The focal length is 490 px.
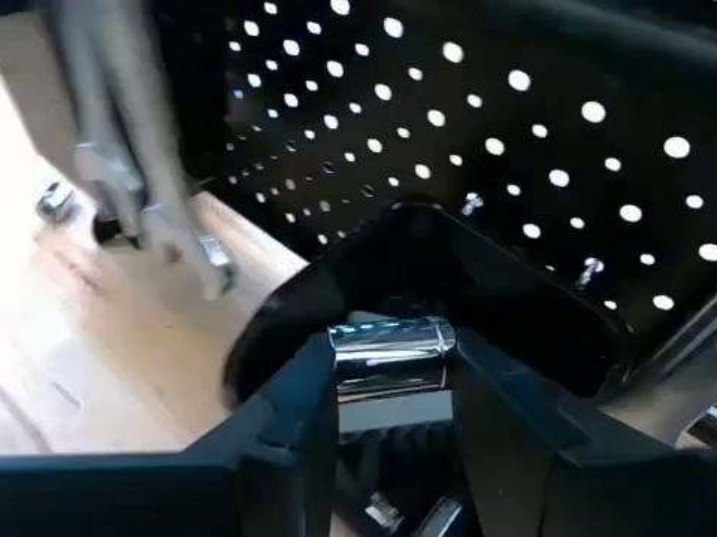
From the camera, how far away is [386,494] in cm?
15.4

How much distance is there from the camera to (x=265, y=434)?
6.2 cm

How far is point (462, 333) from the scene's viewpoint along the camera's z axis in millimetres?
105

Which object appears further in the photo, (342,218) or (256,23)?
(342,218)

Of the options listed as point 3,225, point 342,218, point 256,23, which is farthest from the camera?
point 3,225

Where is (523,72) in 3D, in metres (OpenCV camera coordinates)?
(0.052, -0.062, 0.153)

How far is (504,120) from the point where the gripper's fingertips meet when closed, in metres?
0.098

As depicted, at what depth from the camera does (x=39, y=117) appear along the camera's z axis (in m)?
0.187

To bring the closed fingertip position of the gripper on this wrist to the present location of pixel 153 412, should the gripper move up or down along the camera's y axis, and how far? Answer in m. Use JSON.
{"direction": "down", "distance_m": 0.050}

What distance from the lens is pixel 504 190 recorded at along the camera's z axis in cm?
17.9

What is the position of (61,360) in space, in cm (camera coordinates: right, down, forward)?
(-14.9, 4.6, 23.8)

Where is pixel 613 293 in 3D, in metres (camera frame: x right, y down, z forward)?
(0.090, 0.009, 0.171)

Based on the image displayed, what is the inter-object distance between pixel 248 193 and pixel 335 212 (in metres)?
0.068

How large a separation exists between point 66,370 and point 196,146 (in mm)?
132

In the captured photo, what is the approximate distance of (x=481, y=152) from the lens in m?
0.177

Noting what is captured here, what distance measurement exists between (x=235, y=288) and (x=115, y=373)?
79 millimetres

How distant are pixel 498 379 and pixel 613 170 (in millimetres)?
103

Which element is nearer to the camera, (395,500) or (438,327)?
(438,327)

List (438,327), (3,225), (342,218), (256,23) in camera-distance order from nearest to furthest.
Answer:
1. (438,327)
2. (256,23)
3. (342,218)
4. (3,225)

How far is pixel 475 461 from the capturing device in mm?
85

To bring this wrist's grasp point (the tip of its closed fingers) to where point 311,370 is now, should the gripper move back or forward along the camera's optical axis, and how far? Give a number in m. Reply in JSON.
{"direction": "back", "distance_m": 0.026}

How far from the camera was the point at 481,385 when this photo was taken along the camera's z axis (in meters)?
0.080

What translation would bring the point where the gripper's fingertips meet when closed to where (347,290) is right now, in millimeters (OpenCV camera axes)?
(-13, -11, 66)

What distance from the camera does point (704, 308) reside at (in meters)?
0.145

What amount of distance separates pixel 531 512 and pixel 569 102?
0.126 metres

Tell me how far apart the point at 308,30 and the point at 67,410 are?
0.201 m

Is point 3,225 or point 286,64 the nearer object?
point 286,64
